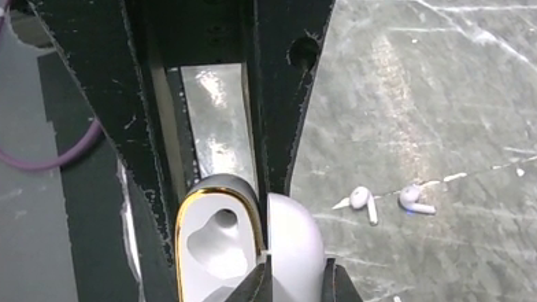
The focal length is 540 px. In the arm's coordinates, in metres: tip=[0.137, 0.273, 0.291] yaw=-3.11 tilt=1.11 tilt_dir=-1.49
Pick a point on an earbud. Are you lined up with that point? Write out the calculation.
Earbud: at (360, 199)
Where the gripper would land if lowered straight down: (298, 278)
Error right in the image ~ 0.010 m
Error up in the image ~ 0.092 m
Image right, in the arm's axes = (cos(yaw), sin(yaw)) = (cos(-3.11), sin(-3.11)) = (-1.000, -0.032)
Image up, in the arm's axes = (-sin(yaw), cos(yaw)) = (0.032, -1.000)
Move = error right * image right + error up * image up = 0.010 * (-1.000, -0.032) + 0.092 * (0.032, -1.000) = (-0.007, -0.092) m
New position = tip + move = (0.137, 0.273) + (-0.007, -0.092) = (0.130, 0.181) m
Distance to move = sqrt((-0.007)**2 + (-0.092)**2) = 0.092 m
Lined up (within 0.02 m)? 0.092 >= 0.02, so no
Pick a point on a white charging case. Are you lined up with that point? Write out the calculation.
White charging case: at (218, 240)
Where the gripper would land if lowered straight down: (298, 278)
Error right in the image ~ -0.023 m
Error up in the image ~ 0.011 m
Image right, in the arm's axes = (cos(yaw), sin(yaw)) = (cos(-3.11), sin(-3.11)) = (-1.000, -0.032)
Image up, in the arm's axes = (-sin(yaw), cos(yaw)) = (0.032, -1.000)
Move = error right * image right + error up * image up = -0.023 * (-1.000, -0.032) + 0.011 * (0.032, -1.000) = (0.023, -0.010) m
New position = tip + move = (0.137, 0.273) + (0.023, -0.010) = (0.160, 0.263) m
Distance to move = sqrt(0.023**2 + (-0.010)**2) = 0.025 m
Lined up (within 0.02 m)? 0.025 >= 0.02, so no
